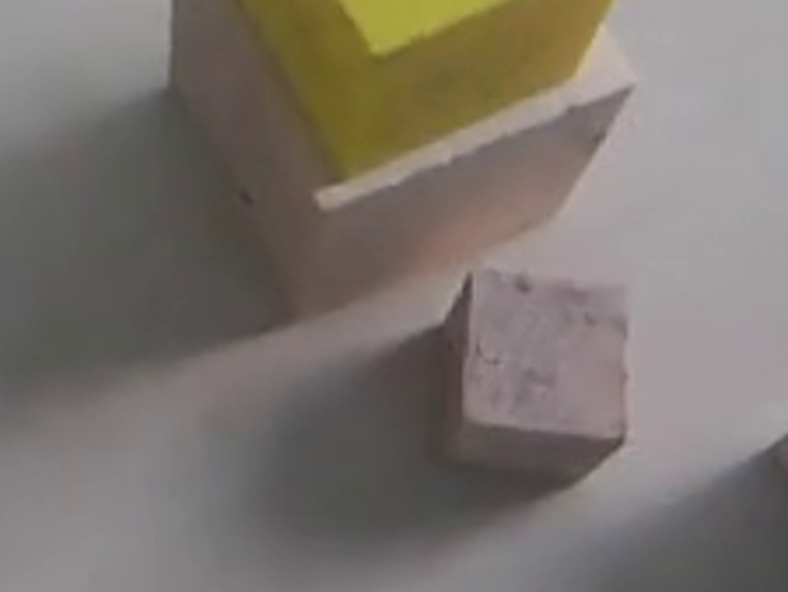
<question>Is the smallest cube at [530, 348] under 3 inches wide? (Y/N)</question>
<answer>Y</answer>
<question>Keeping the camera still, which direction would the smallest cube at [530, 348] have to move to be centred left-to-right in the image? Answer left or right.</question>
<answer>left</answer>
